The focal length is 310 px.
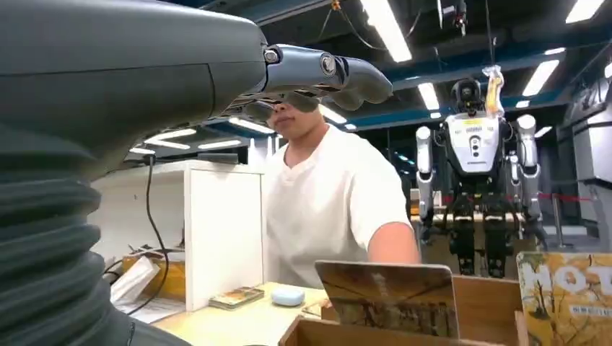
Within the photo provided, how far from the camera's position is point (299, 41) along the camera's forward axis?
11.269ft

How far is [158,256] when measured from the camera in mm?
597

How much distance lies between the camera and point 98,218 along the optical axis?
0.981m

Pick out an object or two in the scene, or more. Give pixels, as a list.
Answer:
- person [329, 194]

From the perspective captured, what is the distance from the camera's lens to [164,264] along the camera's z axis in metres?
0.583
